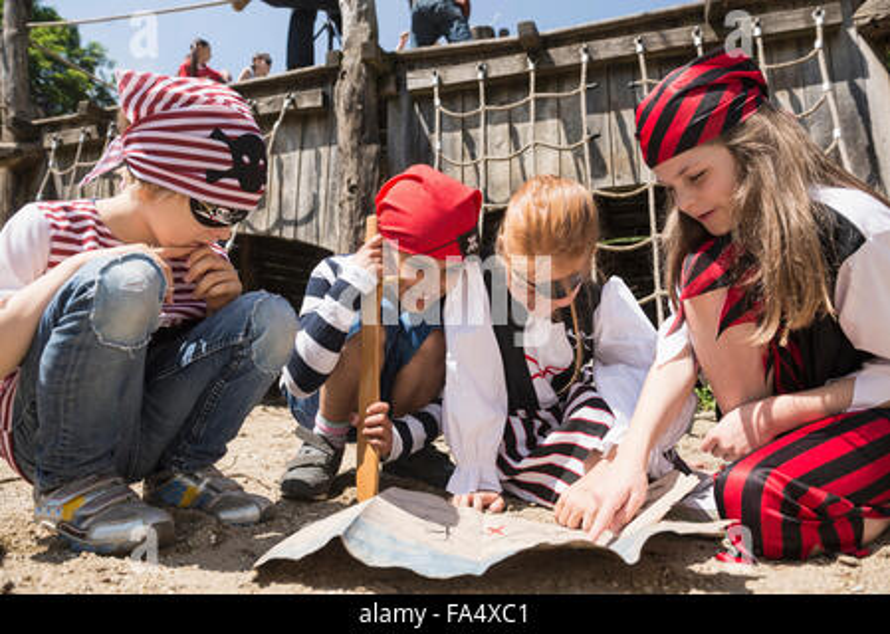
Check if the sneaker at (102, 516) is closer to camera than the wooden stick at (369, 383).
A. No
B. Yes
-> B
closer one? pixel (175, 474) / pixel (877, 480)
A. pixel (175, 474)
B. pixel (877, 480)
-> B
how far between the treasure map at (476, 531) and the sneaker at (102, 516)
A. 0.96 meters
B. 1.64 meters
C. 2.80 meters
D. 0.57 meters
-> D
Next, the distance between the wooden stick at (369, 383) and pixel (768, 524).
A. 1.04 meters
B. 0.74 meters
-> B
